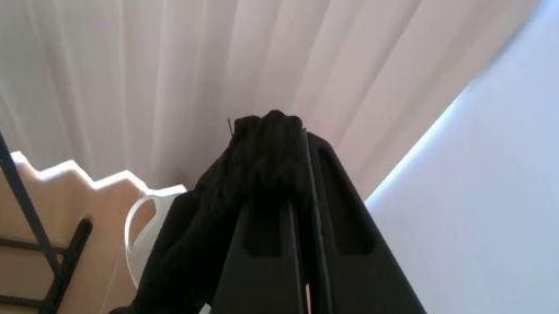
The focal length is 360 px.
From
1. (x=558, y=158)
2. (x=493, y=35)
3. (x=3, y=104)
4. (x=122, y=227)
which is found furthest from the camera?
(x=122, y=227)

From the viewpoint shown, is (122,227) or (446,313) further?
(122,227)

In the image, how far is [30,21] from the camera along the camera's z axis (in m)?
0.850

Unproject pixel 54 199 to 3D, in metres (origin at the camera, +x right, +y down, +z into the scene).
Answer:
(-0.766, 0.146, 1.188)

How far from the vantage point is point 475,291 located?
0.788m

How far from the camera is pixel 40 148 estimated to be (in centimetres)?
113.8

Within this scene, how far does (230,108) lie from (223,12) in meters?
0.281

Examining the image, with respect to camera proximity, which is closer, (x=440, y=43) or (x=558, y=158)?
(x=558, y=158)

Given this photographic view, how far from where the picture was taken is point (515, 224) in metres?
0.724

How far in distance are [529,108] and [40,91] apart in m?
1.228

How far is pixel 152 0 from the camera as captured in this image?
765mm

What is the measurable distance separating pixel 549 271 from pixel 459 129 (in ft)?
1.322

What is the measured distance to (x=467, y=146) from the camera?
89.8 cm

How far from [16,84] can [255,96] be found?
653mm

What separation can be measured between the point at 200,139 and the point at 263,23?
1.465 ft

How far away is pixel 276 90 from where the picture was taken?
94.0cm

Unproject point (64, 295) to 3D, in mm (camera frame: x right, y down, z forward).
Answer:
(-629, 407, 1017)

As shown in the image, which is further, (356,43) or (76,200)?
(76,200)

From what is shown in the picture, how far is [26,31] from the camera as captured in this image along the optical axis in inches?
34.04

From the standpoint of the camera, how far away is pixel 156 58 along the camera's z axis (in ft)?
2.839

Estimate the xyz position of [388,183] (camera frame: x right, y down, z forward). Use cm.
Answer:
(37.1, 8.9, 122.6)

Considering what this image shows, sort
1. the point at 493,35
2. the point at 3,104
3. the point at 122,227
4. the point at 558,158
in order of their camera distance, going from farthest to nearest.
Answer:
the point at 122,227 > the point at 3,104 > the point at 493,35 > the point at 558,158

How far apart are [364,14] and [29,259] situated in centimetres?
115.8
